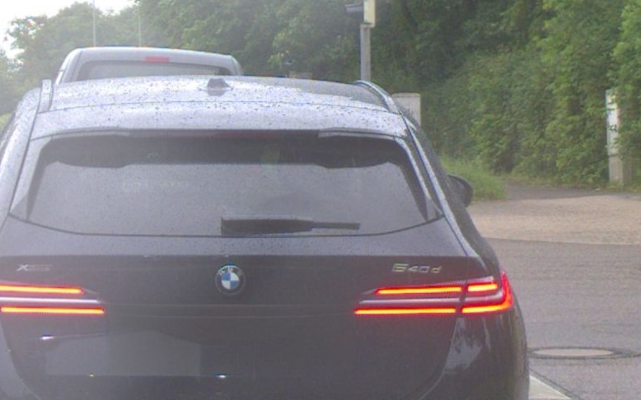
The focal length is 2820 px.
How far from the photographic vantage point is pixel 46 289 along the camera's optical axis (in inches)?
297

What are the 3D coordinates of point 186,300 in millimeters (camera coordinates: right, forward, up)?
(-358, 7574, -270)

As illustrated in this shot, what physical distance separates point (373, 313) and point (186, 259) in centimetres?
52

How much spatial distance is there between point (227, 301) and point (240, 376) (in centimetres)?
20

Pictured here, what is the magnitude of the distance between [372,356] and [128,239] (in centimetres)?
73

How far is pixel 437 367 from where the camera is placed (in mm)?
7636

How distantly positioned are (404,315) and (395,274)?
139mm

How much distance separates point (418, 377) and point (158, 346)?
2.36 feet

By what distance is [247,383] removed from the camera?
298 inches

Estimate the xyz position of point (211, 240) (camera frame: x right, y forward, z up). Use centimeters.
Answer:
(-29, 761, -11)

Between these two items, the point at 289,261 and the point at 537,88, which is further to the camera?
the point at 537,88

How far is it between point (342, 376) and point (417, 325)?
244mm

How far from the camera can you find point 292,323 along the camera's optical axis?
24.8ft

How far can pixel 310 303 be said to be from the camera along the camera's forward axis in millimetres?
7552

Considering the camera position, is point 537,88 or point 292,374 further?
point 537,88

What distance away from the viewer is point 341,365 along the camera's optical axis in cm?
757

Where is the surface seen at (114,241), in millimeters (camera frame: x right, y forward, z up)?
(-556, 7613, -113)

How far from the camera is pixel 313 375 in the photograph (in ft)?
24.8

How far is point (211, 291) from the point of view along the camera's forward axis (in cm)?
758

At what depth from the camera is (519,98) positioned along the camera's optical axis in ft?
165

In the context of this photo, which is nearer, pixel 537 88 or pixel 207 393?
pixel 207 393
